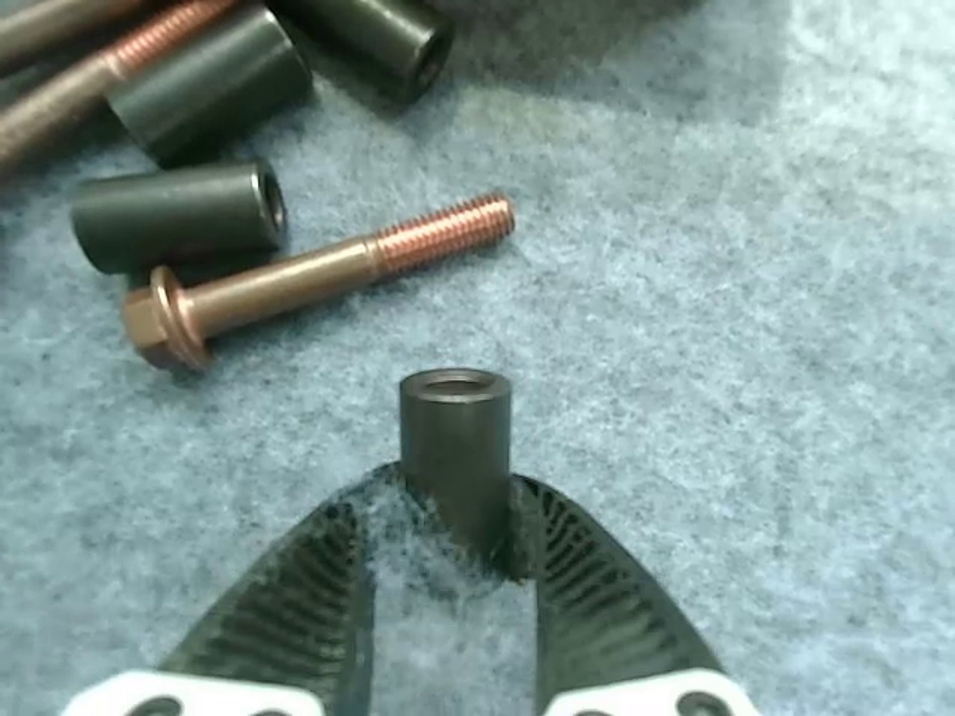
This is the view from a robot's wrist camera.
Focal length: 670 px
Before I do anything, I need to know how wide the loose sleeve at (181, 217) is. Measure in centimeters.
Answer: 1.7 cm
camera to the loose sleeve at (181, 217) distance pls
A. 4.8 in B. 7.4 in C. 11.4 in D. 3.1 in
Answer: A
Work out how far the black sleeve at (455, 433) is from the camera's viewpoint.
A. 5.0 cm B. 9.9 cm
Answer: B
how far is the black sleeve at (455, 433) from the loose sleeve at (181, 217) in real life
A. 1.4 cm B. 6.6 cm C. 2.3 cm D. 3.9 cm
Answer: B
